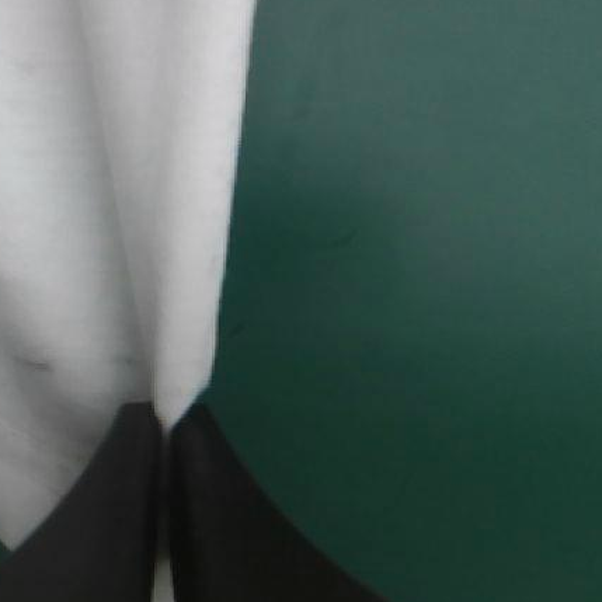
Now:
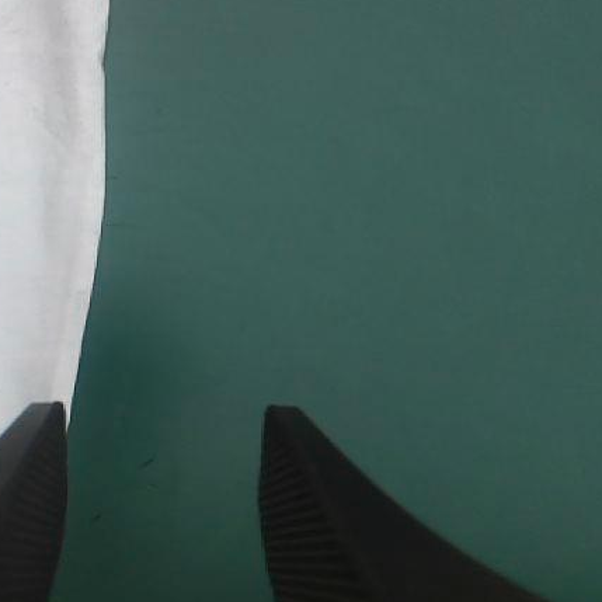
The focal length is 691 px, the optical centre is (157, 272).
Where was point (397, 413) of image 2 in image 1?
out of view
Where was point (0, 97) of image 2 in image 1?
out of view
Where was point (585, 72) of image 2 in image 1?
out of view
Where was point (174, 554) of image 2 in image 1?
[372, 398]
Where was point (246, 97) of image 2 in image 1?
out of view
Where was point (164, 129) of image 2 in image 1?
out of view
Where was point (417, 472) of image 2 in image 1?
out of view
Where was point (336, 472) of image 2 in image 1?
on the gripper
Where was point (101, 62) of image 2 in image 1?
out of view
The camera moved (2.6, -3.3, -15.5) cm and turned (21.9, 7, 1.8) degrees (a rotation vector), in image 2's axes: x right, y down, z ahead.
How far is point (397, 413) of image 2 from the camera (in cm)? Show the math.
Same point in image 1: out of view, so can't triangulate
Depth ≈ 31.7 cm
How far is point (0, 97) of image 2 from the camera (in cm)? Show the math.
Same point in image 1: out of view, so can't triangulate
Depth ≈ 30.2 cm
